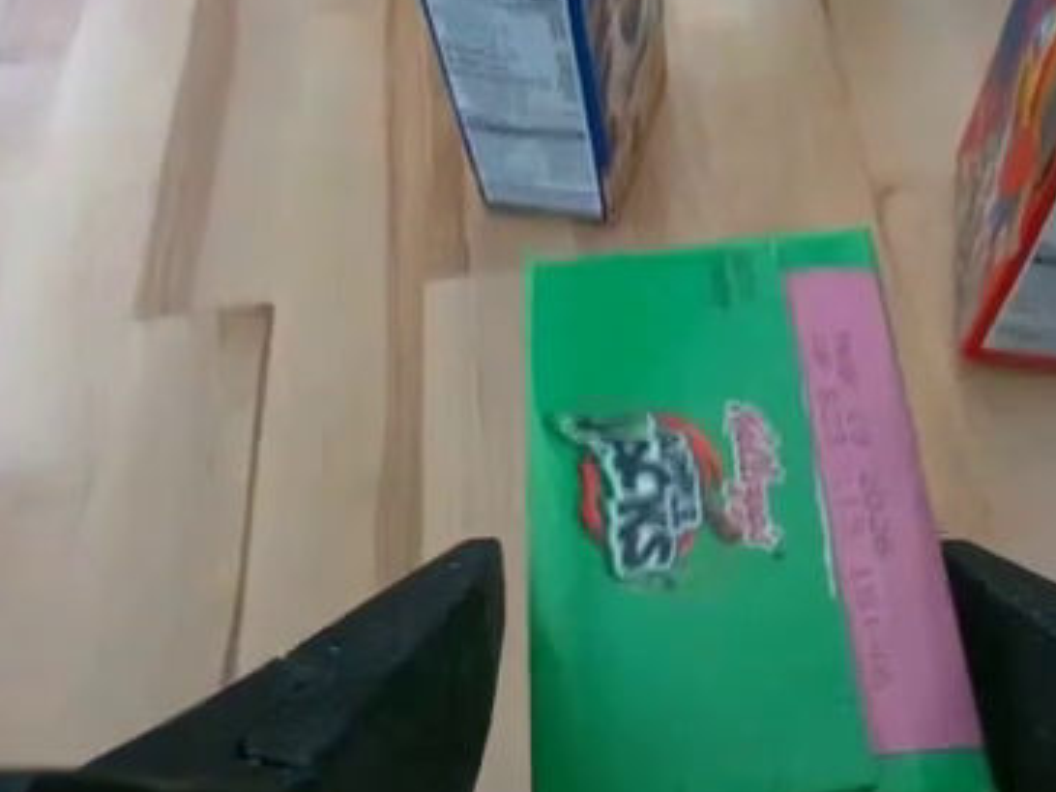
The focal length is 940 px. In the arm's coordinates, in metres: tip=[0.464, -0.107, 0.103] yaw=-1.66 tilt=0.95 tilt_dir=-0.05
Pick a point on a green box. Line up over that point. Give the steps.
Green box: at (718, 778)
Going straight down, the gripper lands at: (718, 579)
Offset right in the picture ≈ -0.002 m
Offset up in the picture ≈ -0.026 m
Picture right, in the arm's axes = (cos(yaw), sin(yaw)) = (cos(-1.66), sin(-1.66)) = (-0.089, -0.996)
Picture up, in the arm's axes = (-sin(yaw), cos(yaw)) = (0.996, -0.089)
Move = offset right × picture right + offset up × picture up = -0.002 × (-0.089, -0.996) + (-0.026) × (0.996, -0.089) = (-0.026, 0.004) m
New position = tip + move = (0.464, -0.107) + (-0.026, 0.004) = (0.438, -0.103) m
Length of the move = √((-0.026)² + 0.004²) = 0.026 m
Already lined up (within 0.02 m)? 0.026 ≥ 0.02, so no
